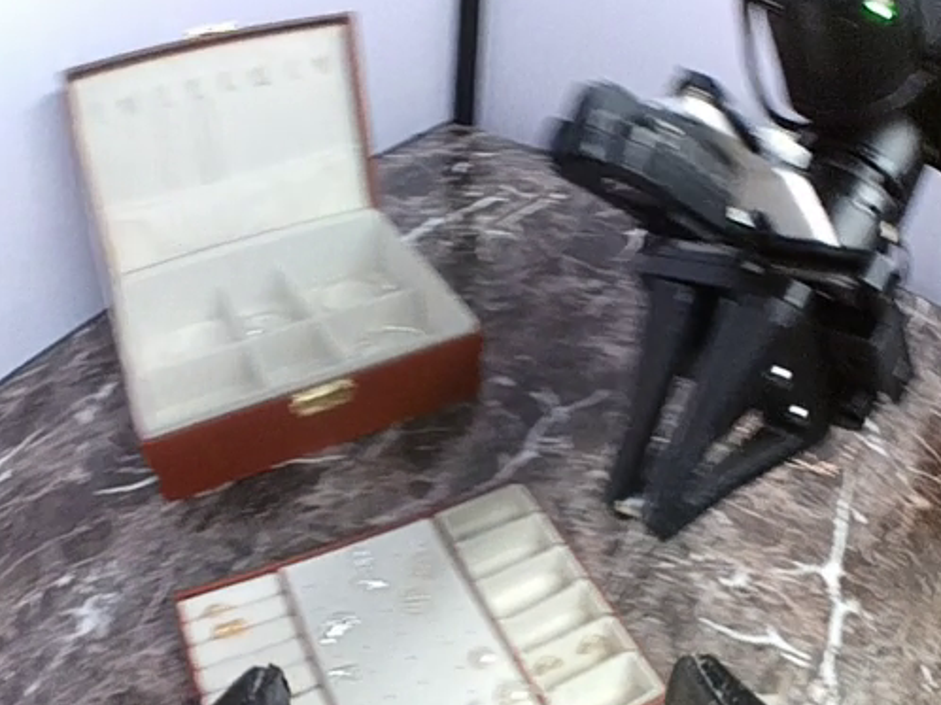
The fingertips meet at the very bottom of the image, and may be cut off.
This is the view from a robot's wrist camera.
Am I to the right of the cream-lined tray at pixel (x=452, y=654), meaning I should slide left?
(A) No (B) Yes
(B) Yes

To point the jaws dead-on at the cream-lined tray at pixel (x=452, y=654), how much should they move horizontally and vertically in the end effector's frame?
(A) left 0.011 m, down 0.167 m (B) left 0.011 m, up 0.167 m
(A) left 0.011 m, down 0.167 m

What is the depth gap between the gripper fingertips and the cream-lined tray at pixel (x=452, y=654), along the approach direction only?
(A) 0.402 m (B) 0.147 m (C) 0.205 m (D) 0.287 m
(B) 0.147 m

